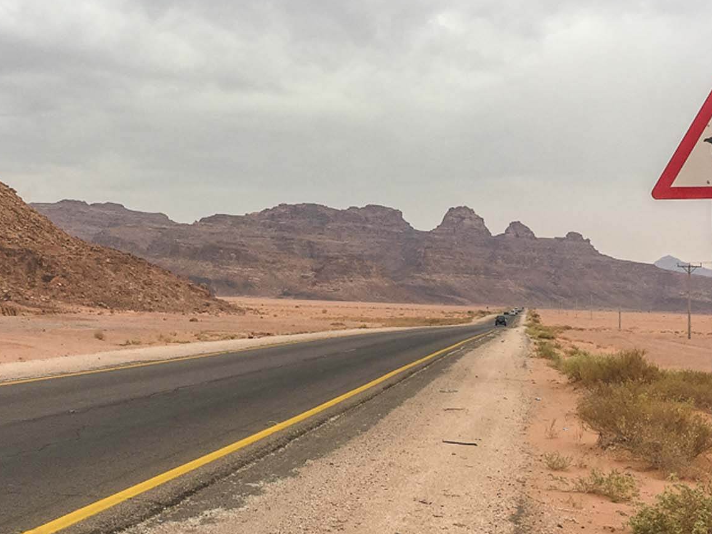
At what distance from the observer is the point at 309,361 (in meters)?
20.1

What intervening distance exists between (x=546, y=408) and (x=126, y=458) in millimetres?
8596

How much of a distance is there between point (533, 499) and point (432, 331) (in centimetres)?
4404

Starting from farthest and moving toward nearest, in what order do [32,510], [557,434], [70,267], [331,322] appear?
[331,322] > [70,267] > [557,434] > [32,510]

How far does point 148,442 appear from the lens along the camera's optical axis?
7734 millimetres

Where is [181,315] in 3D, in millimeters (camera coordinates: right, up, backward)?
(-15669, -4361, -58551)

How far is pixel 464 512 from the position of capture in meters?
5.81

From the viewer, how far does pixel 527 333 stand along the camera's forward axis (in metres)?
53.4

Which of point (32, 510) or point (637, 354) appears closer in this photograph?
point (32, 510)

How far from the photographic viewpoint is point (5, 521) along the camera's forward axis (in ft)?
15.4

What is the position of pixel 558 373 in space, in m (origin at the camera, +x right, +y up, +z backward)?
(5.85, -3.16, -20.71)

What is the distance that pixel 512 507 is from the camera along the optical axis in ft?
19.8

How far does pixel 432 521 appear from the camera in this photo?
5486 millimetres

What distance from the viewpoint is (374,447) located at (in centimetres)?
829

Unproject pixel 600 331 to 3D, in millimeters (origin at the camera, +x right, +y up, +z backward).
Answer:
(23558, -6425, -69687)

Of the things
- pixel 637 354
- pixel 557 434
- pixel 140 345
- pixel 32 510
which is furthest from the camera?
pixel 140 345

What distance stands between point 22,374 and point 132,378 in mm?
2418

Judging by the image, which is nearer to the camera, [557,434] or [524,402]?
[557,434]

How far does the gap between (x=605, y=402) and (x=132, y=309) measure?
49945 mm

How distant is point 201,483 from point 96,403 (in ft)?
16.2

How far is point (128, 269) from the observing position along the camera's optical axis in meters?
61.9

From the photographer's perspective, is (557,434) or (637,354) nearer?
(557,434)

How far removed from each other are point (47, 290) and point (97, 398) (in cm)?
4356
